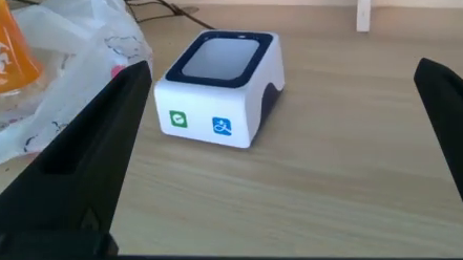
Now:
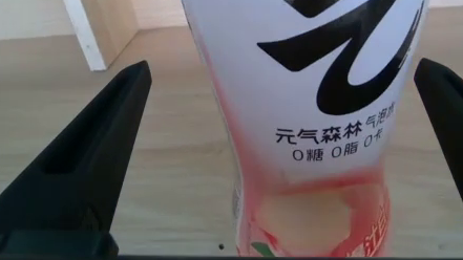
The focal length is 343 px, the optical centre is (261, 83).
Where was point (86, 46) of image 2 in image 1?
[361, 14]
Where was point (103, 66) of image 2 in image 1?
[368, 29]
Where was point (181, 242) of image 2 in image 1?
out of view
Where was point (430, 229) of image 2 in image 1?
out of view
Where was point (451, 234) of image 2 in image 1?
out of view
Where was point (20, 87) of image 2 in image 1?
[308, 37]
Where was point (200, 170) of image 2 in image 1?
out of view
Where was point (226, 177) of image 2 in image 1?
out of view
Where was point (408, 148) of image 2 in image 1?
out of view
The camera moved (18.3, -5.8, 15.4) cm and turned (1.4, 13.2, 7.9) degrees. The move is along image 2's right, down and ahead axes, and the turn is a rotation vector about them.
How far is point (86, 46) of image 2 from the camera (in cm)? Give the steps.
In image 1: (361, 14)
Lens distortion: small
Corrected for the turn = (361, 14) rotated by (-1.4, -13.2, -7.9) degrees = (270, 18)
Shift in x = 270 - 86 = 184 px
Pixels from centre = 270 - 261 = 9 px
Depth = (focal length * move right - pixels from centre * move ahead) / shift = (343 * 18.3 - 9 * 15.4) / 184 = (6276.9 - 138.6) / 184 = 6138.3 / 184 = 33.4 cm
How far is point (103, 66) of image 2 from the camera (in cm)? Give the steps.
In image 1: (368, 29)
Lens distortion: small
Corrected for the turn = (368, 29) rotated by (-1.4, -13.2, -7.9) degrees = (278, 31)
Shift in x = 278 - 103 = 175 px
Pixels from centre = 278 - 261 = 17 px
Depth = (focal length * move right - pixels from centre * move ahead) / shift = (343 * 18.3 - 17 * 15.4) / 175 = (6276.9 - 261.8) / 175 = 6015.1 / 175 = 34.4 cm
